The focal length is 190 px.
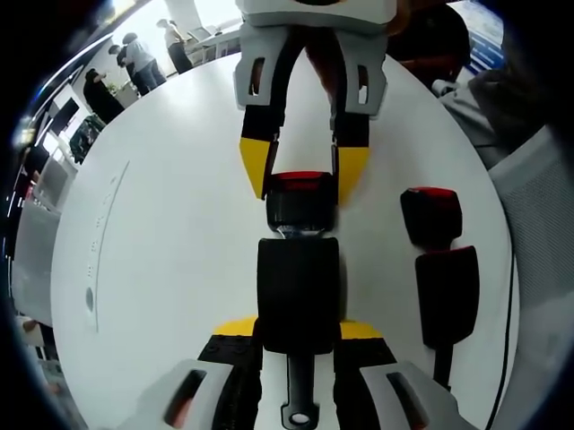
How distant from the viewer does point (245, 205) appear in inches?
6.56

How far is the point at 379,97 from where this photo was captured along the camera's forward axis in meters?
0.091

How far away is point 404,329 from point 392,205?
0.106 meters

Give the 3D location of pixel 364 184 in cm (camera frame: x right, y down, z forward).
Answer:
(6.3, -4.0, 16.2)

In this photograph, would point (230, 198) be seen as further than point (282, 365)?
Yes

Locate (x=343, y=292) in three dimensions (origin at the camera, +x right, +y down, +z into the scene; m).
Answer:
(0.035, 0.048, 0.133)

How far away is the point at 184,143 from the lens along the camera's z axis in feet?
0.699

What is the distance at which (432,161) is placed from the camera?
0.166m

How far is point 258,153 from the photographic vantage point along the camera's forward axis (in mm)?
118

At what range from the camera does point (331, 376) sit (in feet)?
0.365

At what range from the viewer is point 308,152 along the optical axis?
0.181 metres

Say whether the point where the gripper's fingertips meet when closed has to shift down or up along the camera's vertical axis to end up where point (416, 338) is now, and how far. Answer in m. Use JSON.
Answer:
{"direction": "down", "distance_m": 0.031}

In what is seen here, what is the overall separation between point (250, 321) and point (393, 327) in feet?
0.349

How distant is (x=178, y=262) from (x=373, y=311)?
0.176m

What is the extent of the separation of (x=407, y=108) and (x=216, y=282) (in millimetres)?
321

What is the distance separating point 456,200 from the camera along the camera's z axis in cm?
11.5

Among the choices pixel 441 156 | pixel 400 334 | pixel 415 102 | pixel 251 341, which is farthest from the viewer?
pixel 415 102

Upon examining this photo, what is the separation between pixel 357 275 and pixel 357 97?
12.6cm

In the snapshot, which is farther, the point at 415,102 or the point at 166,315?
the point at 415,102

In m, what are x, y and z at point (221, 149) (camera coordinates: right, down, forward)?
(-0.086, -0.092, 0.196)

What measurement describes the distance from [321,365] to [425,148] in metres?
0.246

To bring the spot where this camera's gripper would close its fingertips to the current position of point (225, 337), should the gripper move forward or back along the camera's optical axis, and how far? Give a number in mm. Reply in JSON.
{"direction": "back", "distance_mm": 39}

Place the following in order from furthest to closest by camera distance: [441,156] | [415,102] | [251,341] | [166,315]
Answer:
[415,102]
[441,156]
[166,315]
[251,341]

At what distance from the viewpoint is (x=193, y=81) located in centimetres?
31.7

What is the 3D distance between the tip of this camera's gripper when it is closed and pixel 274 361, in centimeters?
4.8

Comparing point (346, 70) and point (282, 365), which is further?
point (282, 365)

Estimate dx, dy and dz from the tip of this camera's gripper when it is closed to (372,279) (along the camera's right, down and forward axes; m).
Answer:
(0.056, -0.019, 0.019)
